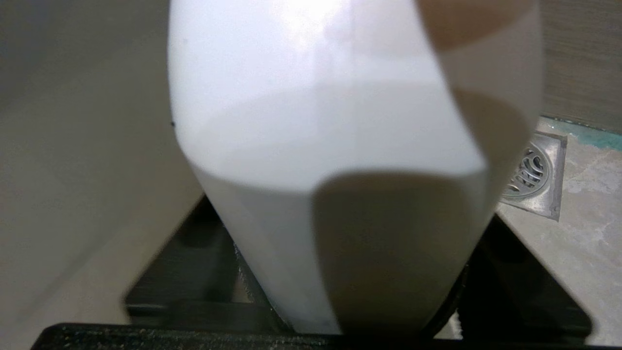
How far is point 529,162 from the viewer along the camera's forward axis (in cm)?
31.4

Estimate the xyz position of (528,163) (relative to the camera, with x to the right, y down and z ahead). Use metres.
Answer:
(0.218, -0.012, 0.314)

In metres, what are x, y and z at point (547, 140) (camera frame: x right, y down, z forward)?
(0.245, -0.037, 0.323)

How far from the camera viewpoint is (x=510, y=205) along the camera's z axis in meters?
0.286

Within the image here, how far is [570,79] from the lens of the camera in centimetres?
28.0

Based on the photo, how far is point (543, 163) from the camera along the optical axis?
30.8 cm

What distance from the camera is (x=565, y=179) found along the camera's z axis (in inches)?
11.59

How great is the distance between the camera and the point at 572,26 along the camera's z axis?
24.5 cm

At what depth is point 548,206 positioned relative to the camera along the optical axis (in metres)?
0.281

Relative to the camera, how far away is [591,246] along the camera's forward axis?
0.255 meters

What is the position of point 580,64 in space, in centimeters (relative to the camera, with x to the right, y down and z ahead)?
(22.8, -9.4, 26.4)

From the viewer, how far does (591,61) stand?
25.8 centimetres
